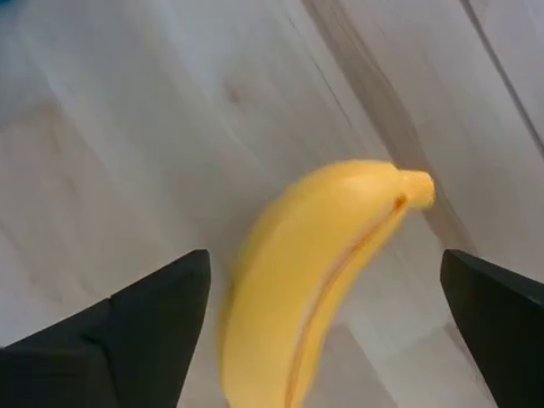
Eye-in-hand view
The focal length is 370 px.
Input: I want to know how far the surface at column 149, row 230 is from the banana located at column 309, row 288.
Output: 65 mm.
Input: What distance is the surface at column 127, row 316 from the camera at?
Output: 67 mm.
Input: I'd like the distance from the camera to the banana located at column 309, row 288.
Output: 103 mm.
